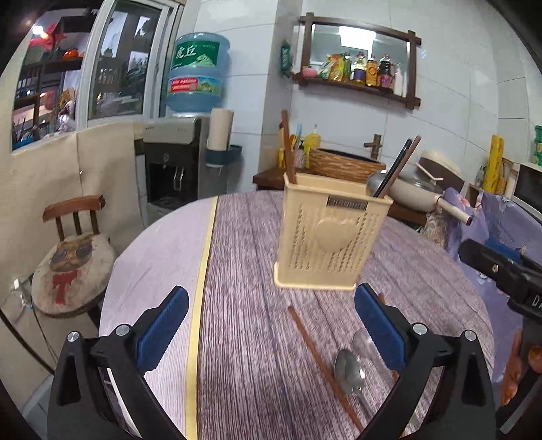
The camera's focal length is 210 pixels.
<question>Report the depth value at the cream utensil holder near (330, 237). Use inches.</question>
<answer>About 10.2 inches.</answer>
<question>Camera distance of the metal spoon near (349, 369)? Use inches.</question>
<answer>About 6.6 inches.</answer>
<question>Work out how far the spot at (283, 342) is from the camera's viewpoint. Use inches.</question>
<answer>About 8.5 inches.</answer>
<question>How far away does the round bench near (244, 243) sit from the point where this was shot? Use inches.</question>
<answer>About 15.6 inches.</answer>
